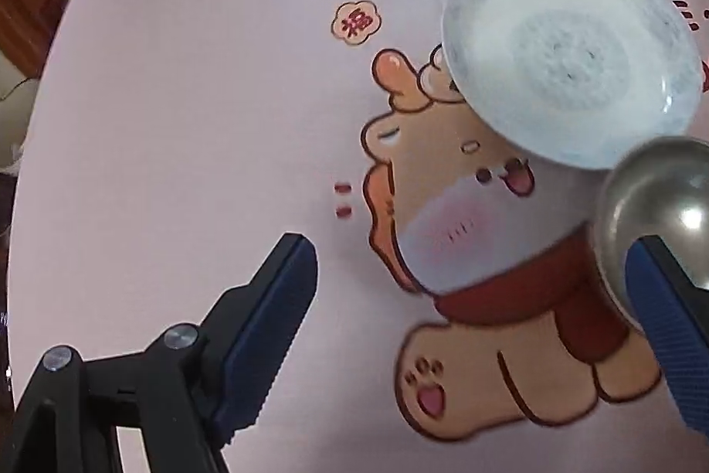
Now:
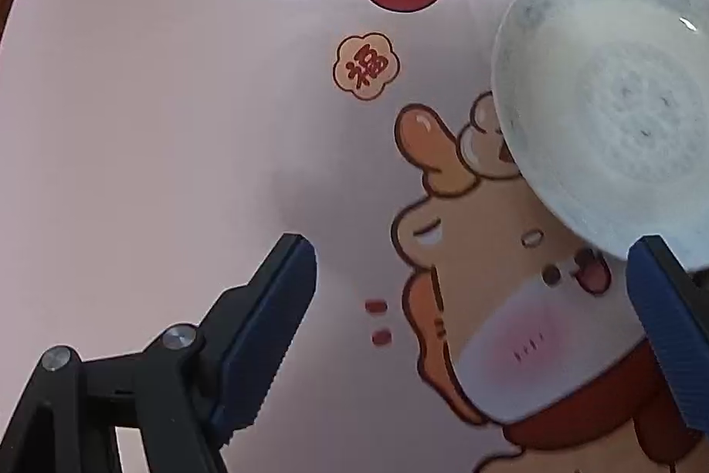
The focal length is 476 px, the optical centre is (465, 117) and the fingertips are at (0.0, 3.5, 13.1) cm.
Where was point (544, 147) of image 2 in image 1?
[482, 79]
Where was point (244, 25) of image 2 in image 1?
out of view
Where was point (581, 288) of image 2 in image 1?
[508, 189]
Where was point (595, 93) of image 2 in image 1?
[530, 45]
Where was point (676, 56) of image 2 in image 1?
[605, 21]
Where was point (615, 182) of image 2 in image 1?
[541, 109]
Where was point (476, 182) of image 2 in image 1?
[429, 104]
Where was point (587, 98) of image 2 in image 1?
[522, 48]
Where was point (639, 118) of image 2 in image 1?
[566, 65]
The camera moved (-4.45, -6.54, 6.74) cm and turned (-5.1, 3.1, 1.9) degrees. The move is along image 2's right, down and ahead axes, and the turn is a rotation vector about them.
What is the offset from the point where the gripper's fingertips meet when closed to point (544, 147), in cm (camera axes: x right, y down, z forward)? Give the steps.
Match in image 1: (482, 79)
Lens distortion: small
Without the rotation = (482, 79) rotated by (5.1, -3.1, -1.9) degrees = (454, 36)
Shift in y = 36 − 147 = -111 px
Pixels from centre = 36 − 117 = -81 px
Depth = (focal length × move down − pixels from centre × move ahead) / shift = (476 × (-6.54) − (-81) × 6.74) / (-111) = (-3113.04 − (-545.94)) / (-111) = -2567.1 / (-111) = 23.1 cm
Right of the camera = (x − centre x) × depth / focal length = (544 − 465) × 23.1 / 476 = 3.8 cm
Down from the camera = (y − centre y) × depth / focal length = (147 − 117) × 23.1 / 476 = 1.5 cm
From the fingertips = (right, down, depth) − fingertips = (3.8, 1.5, 23.1) − (0.0, 3.5, 13.1) = (3.8, -2.0, 10.0) cm
Between the fingers? no
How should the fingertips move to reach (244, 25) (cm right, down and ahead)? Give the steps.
Match in image 1: out of view, so can't triangulate
Estimated depth ≈ 24.7 cm
Right of the camera ≈ -12.6 cm
Down from the camera ≈ -5.3 cm
From the fingertips = (right, down, depth) − fingertips = (-12.6, -5.3, 24.7) − (0.0, 3.5, 13.1) = (-12.6, -8.8, 11.6) cm
Between the fingers? no
